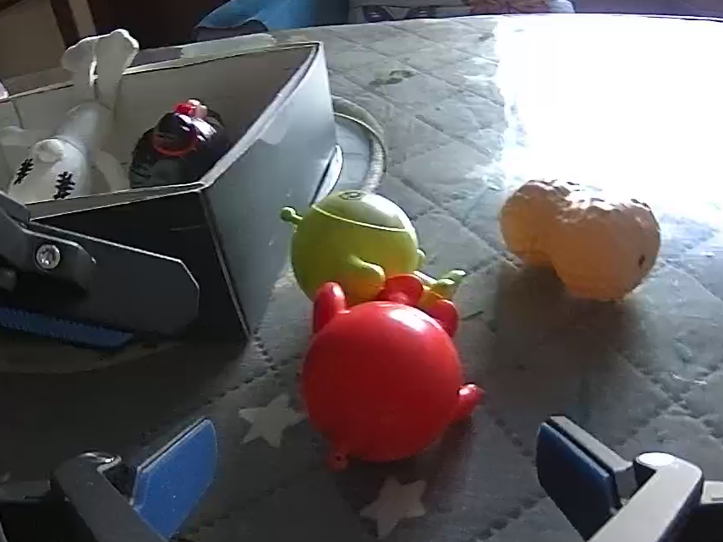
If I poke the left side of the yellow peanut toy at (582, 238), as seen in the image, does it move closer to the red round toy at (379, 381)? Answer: no
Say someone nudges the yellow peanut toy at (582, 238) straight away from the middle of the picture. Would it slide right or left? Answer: right
